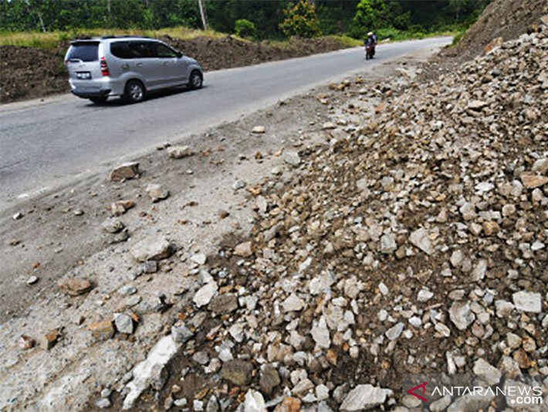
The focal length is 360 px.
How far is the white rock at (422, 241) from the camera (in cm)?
302.1
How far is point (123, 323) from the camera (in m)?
2.924
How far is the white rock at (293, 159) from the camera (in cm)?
539.8
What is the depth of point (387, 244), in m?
3.094
